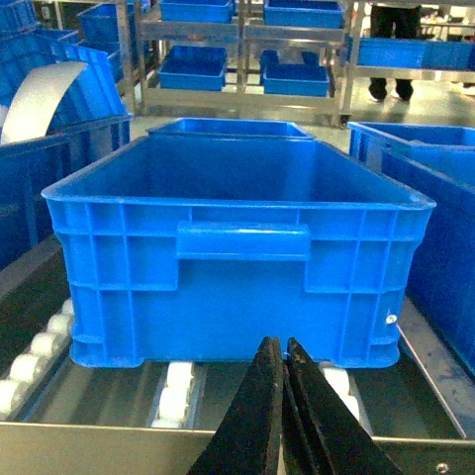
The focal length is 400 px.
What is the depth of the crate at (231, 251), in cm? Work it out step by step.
Real size ≈ 28.9 cm
Edge pixels: (64, 251), (413, 251)
Apparent size = 413 - 64 = 349 px
Distance = focal length × real size / apparent size = 400 × 28.9 / 349 = 33.1 cm
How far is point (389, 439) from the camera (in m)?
0.282
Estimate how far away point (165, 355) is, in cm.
36.8
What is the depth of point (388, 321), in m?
0.367
